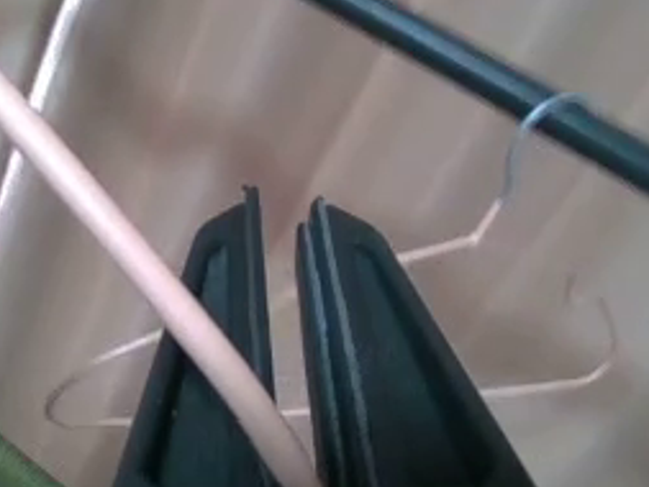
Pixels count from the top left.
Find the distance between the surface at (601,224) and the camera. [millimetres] ~662 mm
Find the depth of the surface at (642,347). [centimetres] ~70 cm
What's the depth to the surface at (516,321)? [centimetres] ~71 cm
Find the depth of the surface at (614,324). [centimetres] ~70 cm
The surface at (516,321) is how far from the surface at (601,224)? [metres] ~0.11 m
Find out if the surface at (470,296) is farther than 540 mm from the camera yes
